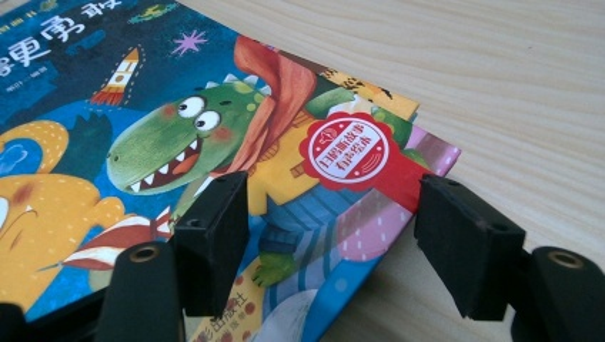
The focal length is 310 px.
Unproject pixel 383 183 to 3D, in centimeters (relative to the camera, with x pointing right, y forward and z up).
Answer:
(2.6, 9.8, -0.4)

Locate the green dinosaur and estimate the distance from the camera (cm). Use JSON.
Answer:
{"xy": [179, 153], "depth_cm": 11.7}

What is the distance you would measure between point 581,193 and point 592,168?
15mm

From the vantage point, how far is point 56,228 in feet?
0.329

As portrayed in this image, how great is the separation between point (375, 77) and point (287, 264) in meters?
0.140

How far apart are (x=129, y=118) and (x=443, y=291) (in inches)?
5.88

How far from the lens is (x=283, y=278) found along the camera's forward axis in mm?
87

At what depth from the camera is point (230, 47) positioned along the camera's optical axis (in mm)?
161

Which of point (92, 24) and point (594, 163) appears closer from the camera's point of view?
point (594, 163)

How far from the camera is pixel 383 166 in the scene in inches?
4.01

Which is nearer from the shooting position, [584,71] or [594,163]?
[594,163]

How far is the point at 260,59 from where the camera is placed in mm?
153

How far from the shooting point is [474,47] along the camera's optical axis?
18.9cm

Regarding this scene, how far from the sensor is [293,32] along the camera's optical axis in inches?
8.95

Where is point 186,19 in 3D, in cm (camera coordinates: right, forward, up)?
(-6.7, 17.9, 8.8)

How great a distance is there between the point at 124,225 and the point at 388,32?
19.5 centimetres

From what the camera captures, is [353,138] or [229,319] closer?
[229,319]

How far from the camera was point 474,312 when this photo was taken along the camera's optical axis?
0.221 feet
